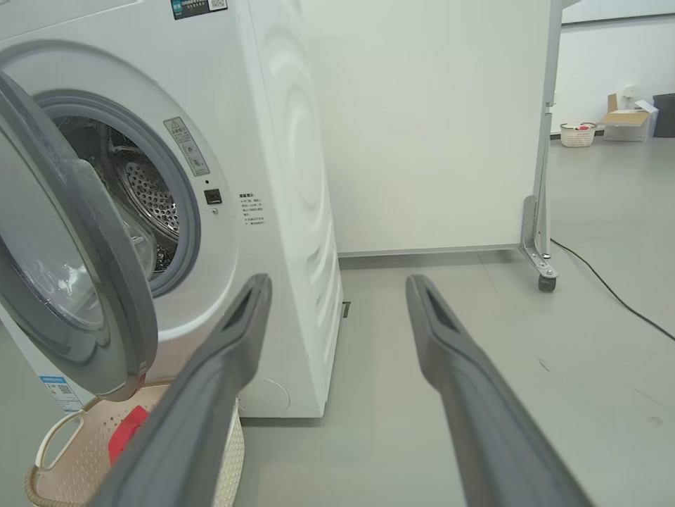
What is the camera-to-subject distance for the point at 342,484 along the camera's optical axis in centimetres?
54.2

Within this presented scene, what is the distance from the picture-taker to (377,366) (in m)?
0.792

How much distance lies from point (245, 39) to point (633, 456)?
32.36 inches

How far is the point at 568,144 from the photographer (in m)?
3.050

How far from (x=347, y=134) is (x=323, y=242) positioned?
394 millimetres

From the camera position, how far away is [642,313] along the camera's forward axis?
0.837 m

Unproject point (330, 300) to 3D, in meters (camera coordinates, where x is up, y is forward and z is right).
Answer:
(-0.112, 0.817, -0.021)

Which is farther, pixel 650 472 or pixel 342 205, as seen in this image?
pixel 342 205

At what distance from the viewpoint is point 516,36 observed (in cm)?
89.1

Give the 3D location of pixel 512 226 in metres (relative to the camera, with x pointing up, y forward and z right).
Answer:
(0.082, 1.079, 0.532)

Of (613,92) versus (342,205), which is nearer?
(342,205)

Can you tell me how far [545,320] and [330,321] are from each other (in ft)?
1.783

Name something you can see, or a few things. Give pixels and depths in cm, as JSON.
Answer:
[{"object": "cream basket", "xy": [66, 465], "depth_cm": 49.5}, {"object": "washing machine", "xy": [268, 177], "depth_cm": 46.5}, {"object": "wheeled partition", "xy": [541, 141], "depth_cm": 98.2}]

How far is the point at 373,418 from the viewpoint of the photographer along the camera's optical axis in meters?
0.658

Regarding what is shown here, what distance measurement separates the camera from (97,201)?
0.295 metres

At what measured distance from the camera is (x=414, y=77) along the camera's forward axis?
954 mm

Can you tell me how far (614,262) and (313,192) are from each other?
0.982 m
